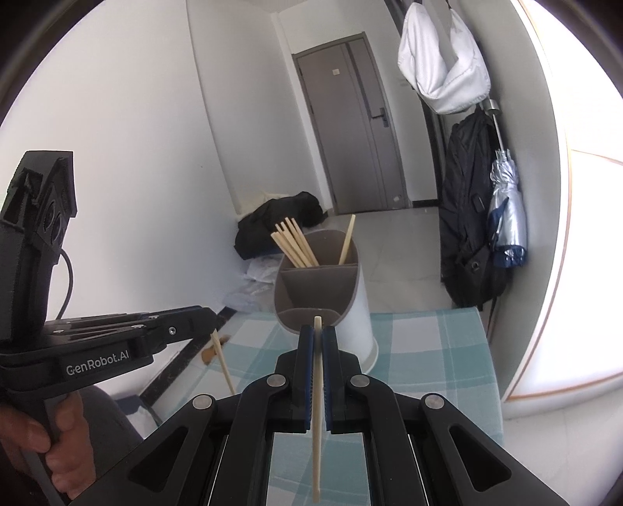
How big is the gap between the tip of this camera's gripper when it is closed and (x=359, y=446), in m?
0.176

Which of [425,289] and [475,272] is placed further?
[425,289]

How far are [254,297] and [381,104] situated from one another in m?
2.147

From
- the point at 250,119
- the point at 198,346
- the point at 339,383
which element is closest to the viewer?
the point at 339,383

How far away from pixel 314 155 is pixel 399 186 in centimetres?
97.2

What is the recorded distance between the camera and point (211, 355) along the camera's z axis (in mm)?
933

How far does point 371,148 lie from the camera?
7.233 ft

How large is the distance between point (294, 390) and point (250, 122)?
188.2cm

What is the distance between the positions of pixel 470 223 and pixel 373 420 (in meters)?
0.492

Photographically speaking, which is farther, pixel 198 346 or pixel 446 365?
pixel 198 346

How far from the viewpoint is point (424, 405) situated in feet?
0.209

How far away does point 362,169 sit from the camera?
2.364 metres

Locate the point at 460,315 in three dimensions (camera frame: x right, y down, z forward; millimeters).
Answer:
(228, 73, 334)

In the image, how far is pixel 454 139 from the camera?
38.7 centimetres

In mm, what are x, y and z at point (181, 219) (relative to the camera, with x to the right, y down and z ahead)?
(-679, -250, 1029)

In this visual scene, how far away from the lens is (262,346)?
15.68 inches

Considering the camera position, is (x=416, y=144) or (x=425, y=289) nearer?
(x=425, y=289)

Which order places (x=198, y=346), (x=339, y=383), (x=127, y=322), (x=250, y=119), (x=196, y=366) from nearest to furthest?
(x=339, y=383) < (x=127, y=322) < (x=196, y=366) < (x=198, y=346) < (x=250, y=119)

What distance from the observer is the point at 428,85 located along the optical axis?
0.340 meters

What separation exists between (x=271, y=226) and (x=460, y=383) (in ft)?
3.846

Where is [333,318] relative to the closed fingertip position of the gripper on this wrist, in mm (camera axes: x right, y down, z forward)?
(14, 14, 119)

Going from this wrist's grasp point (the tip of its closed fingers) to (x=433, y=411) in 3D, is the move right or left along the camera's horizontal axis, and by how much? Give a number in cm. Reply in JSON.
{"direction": "right", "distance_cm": 3.5}

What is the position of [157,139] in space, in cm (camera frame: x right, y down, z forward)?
(-78.5, -63.9, 84.2)

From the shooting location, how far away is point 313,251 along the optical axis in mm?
317

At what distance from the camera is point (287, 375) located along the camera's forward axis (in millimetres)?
85

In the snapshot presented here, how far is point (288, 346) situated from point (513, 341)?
0.487m

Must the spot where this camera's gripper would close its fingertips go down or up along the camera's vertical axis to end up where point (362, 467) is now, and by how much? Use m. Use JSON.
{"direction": "down", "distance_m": 0.164}
